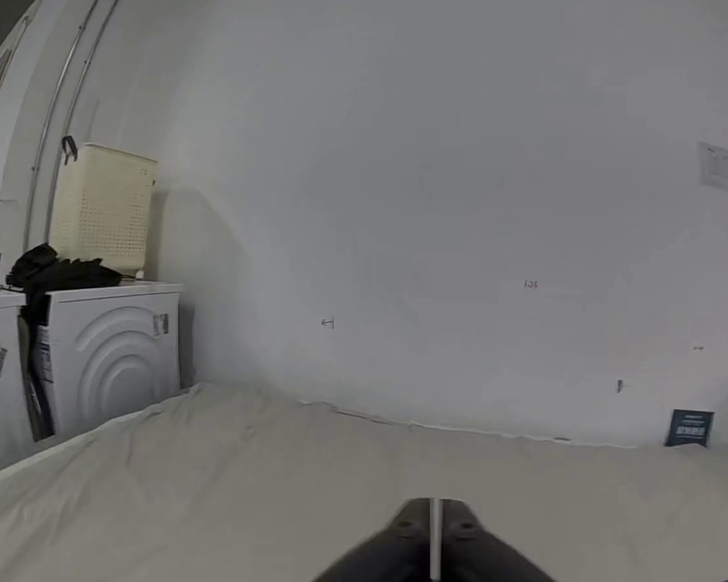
**Question:** Estimate depth: the spot at pixel <268, 57>.
**Answer:** 1354mm

**Question:** The spot at pixel <504, 352> — depth?
**Answer:** 1057mm

**Question:** Is the spot at pixel <664, 217> nearer the camera than the spot at pixel <701, 495> is? Reply YES or NO.
**Answer:** NO

**Question:** Would you say the spot at pixel <536, 454> sits under 2000mm away from the camera? Reply YES or NO.
**Answer:** YES

**Question:** The spot at pixel <414, 10> and the spot at pixel <674, 323>: which of them is farther from the lens?
**Answer:** the spot at pixel <414, 10>

**Question:** Measure the straight-line distance from the spot at pixel <268, 57> to the spot at pixel <504, 352>.
**Answer:** 1471mm

